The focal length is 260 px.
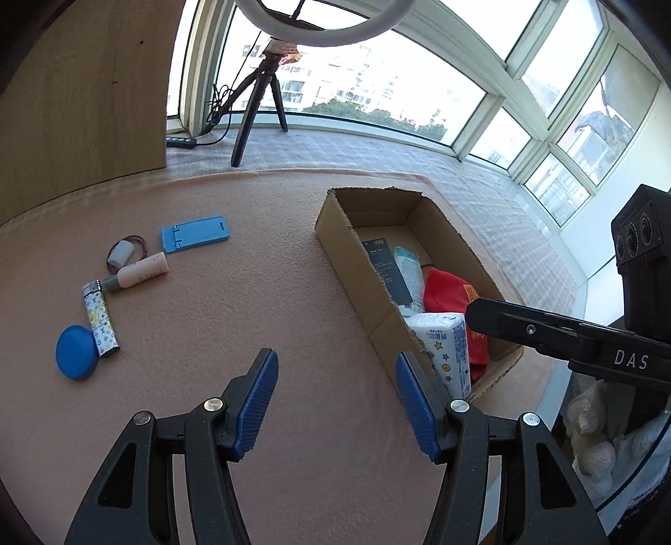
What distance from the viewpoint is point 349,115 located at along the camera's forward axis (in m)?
0.57

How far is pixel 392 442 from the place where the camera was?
0.660ft

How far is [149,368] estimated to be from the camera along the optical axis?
0.542 ft

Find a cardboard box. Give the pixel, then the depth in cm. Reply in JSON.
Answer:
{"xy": [336, 235], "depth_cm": 26.8}

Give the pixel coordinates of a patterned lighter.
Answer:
(100, 321)

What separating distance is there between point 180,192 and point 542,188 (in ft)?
5.74

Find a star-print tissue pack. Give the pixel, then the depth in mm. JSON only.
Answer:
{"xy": [447, 348], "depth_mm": 176}

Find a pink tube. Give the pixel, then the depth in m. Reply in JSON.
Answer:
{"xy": [139, 273], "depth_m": 0.190}

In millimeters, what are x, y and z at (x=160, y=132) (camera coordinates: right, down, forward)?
(-251, -219, 255)

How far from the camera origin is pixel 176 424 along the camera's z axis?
64mm

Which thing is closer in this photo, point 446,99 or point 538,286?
point 538,286

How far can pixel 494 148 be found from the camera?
0.95 m

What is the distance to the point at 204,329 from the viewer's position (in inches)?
8.00

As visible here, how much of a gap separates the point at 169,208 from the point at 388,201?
0.937 feet

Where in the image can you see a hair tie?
(122, 254)

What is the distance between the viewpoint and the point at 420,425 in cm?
7.6

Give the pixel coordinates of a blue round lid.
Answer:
[78,352]

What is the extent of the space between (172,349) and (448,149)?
1.02 metres

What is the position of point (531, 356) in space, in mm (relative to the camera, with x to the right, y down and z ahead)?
(334, 121, 339)

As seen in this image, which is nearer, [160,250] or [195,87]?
[160,250]

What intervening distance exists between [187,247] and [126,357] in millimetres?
131

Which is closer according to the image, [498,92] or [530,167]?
[498,92]

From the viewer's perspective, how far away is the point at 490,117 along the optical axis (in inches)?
26.24
